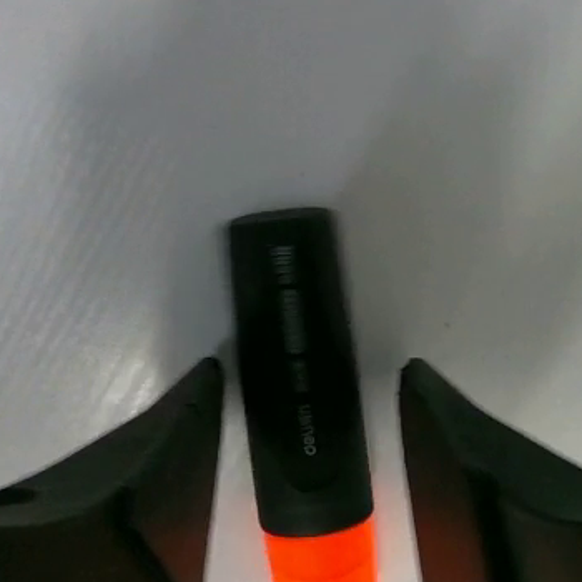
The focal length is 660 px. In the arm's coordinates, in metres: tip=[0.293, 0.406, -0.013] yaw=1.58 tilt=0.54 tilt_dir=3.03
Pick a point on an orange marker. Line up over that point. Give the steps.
Orange marker: at (290, 308)
Going straight down, the gripper lands at: (310, 374)
Gap right in the image ≈ -0.005 m
Gap up in the image ≈ 0.021 m
Image right, in the arm's axes = (cos(yaw), sin(yaw)) = (cos(1.58), sin(1.58)) = (-0.009, 1.000)
Image up, in the arm's axes = (-sin(yaw), cos(yaw)) = (-1.000, -0.009)
Move = gap right × image right + gap up × image up = -0.005 × (-0.009, 1.000) + 0.021 × (-1.000, -0.009) = (-0.021, -0.005) m
New position = tip + move = (0.293, 0.406) + (-0.021, -0.005) = (0.272, 0.401) m
Distance to move = √((-0.021)² + (-0.005)²) = 0.022 m
Lined up before the move (within 0.02 m)? 0.022 ≥ 0.02, so no
